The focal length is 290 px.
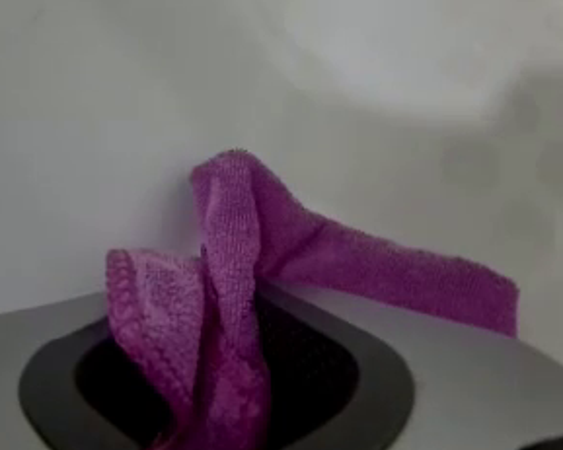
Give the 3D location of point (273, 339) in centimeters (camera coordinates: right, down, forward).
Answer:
(-0.2, 3.7, 9.8)

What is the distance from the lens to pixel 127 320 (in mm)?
73

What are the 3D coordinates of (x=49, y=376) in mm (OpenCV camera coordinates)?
(-44, 35, 50)

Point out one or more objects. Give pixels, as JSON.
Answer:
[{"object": "cloth", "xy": [254, 277]}]

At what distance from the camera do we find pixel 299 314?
0.287 feet

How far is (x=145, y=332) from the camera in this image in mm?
75

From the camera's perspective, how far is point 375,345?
0.242 feet

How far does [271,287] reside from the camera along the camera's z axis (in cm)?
10.5

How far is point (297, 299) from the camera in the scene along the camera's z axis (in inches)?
3.85

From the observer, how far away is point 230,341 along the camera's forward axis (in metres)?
0.096

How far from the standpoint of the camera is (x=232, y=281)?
0.331 feet
